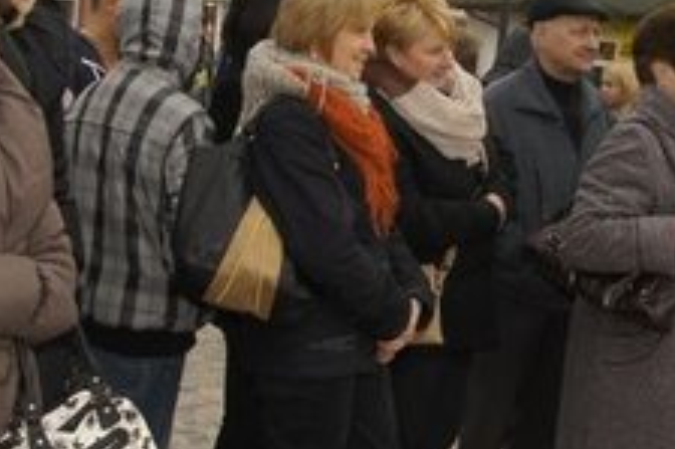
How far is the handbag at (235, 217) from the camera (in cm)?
302.0
